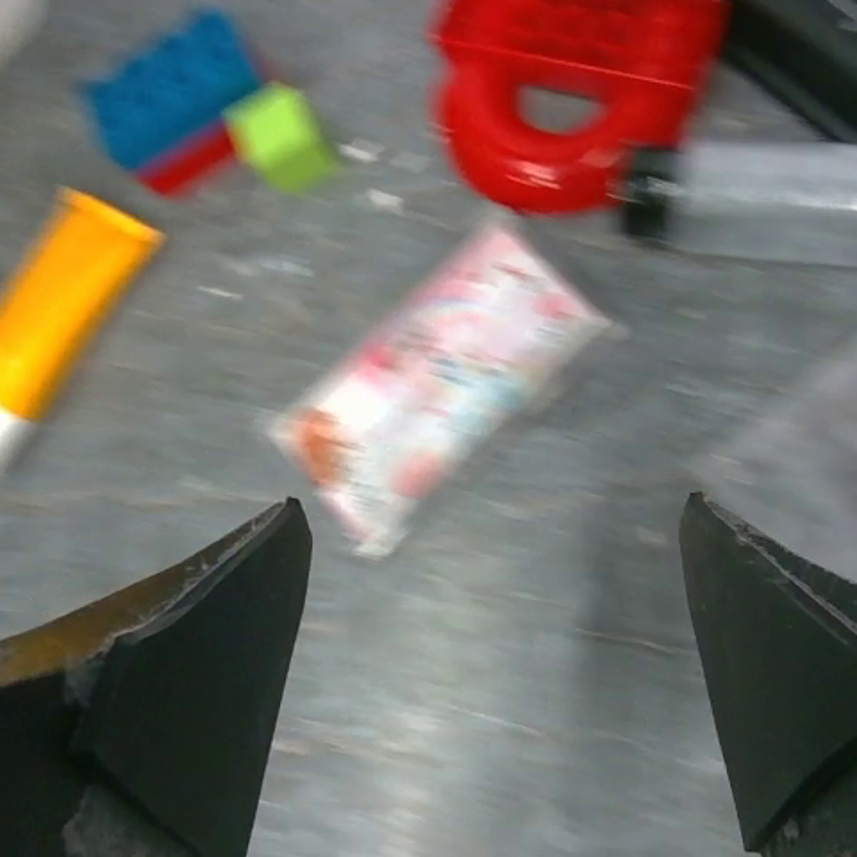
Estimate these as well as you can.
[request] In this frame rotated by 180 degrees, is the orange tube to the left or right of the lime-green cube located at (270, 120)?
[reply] right
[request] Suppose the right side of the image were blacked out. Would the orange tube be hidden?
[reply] no
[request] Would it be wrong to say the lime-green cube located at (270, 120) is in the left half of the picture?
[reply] no
